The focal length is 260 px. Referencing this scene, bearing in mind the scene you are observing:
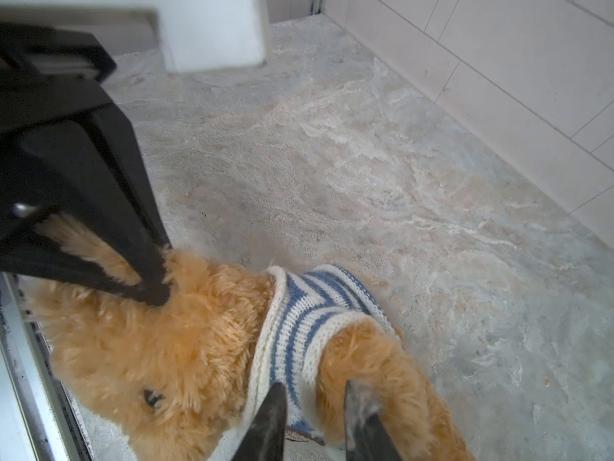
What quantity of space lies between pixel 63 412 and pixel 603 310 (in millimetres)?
664

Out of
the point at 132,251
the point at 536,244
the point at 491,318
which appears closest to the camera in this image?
the point at 132,251

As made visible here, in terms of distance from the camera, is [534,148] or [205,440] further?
[534,148]

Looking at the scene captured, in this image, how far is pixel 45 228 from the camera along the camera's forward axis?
111mm

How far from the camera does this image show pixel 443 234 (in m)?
0.388

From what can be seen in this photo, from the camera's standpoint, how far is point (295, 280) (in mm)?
161

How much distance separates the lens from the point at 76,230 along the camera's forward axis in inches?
4.52

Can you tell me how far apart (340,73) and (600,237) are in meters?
0.553

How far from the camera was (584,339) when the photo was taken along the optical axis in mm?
336

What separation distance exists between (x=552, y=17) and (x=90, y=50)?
599mm

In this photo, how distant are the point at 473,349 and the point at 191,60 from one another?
37.6 centimetres

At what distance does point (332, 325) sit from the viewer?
0.121 metres

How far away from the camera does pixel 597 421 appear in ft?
0.934

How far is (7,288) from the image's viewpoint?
26.3 centimetres

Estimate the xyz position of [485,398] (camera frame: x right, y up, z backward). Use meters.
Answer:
(0.201, -0.178, -0.278)

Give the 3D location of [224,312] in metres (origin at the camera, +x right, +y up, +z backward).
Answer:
(-0.040, -0.038, -0.125)

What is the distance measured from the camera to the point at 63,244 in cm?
11.1

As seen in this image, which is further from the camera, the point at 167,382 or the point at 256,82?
the point at 256,82

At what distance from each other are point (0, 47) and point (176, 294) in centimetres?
9.1

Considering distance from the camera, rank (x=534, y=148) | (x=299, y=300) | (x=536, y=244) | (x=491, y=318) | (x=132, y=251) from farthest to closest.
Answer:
(x=534, y=148)
(x=536, y=244)
(x=491, y=318)
(x=299, y=300)
(x=132, y=251)

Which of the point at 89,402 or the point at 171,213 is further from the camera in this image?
the point at 171,213

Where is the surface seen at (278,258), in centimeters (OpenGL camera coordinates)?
(-3.6, -3.5, -32.5)
